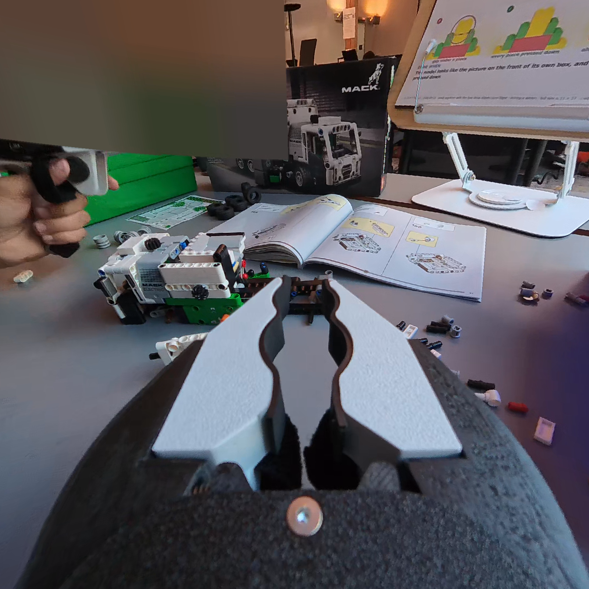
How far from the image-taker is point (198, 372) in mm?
83

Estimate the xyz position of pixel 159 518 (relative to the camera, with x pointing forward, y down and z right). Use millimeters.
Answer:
(48, 37, -22)

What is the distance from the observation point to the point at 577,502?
13.6 cm

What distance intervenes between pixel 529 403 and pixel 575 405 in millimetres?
28

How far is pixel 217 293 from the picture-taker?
26.2 cm

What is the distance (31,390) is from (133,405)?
0.24 meters

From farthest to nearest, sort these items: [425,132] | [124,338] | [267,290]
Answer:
[425,132] > [124,338] > [267,290]

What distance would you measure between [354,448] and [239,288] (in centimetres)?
24.0

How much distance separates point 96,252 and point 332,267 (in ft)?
1.15

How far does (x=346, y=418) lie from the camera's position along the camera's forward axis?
0.07 meters

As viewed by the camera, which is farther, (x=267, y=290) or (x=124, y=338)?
(x=124, y=338)

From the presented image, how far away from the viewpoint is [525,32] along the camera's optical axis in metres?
0.33

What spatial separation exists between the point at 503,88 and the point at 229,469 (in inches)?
18.12

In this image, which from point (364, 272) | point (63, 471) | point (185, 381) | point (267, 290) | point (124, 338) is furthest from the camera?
point (364, 272)

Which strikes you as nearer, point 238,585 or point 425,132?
point 238,585

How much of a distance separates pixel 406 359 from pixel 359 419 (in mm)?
26

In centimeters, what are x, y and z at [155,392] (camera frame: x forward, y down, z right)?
(7.7, 2.6, -3.6)

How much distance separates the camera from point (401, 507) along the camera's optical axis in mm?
48

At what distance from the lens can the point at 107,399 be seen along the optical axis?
0.23 metres

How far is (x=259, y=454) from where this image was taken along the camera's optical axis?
7.1cm

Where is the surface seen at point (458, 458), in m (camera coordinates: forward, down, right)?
(0.058, 0.035, 0.034)

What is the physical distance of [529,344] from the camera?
221 mm

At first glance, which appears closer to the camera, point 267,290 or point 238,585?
point 238,585
